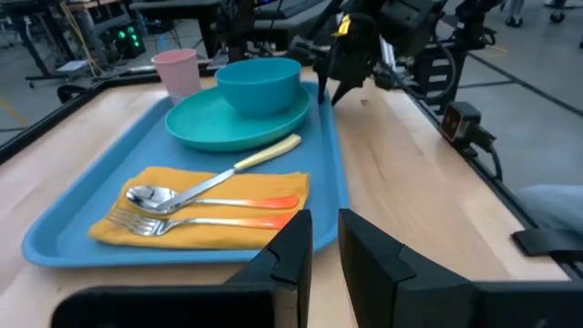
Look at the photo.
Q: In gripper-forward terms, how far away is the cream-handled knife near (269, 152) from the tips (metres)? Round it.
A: 0.31 m
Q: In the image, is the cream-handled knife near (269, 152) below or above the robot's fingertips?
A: above
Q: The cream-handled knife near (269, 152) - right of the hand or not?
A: no
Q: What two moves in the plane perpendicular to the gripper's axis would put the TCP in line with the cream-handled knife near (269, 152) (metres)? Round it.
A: 0.05 m left; 0.07 m down
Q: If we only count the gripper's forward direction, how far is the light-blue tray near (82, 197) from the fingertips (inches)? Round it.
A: 9 in
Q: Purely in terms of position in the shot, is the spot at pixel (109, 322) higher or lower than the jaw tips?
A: lower
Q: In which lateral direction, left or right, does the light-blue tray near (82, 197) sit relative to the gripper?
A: left
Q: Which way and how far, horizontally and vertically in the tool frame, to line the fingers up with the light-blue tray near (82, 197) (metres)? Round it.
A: 0.28 m left; 0.11 m down
